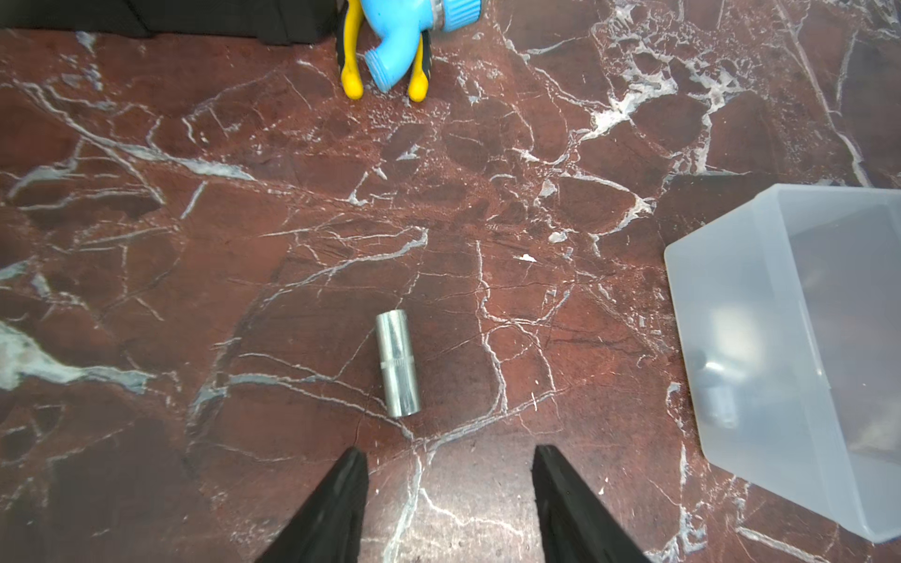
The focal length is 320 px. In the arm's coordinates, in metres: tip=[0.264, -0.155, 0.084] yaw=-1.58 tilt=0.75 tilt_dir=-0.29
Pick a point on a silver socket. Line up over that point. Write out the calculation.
Silver socket: pixel (399, 370)
Spot straight below the gripper: (414, 418)
Error right in the picture ≈ -0.010 m
Error up in the picture ≈ 0.023 m
Picture right, in the arm's axes = (cos(yaw), sin(yaw)) = (cos(-1.58), sin(-1.58)) = (-0.009, -1.000)
Picture up, in the arm's axes = (-sin(yaw), cos(yaw)) = (1.000, -0.009)
Move = error right · picture right + error up · picture up = -0.010 · (-0.009, -1.000) + 0.023 · (1.000, -0.009) = (0.023, 0.010) m
New position = tip + move = (0.264, -0.155) + (0.023, 0.010) = (0.287, -0.145) m
Distance to move = √(0.023² + 0.010²) = 0.025 m
Lined up before moving (within 0.02 m)? 0.025 ≥ 0.02, so no
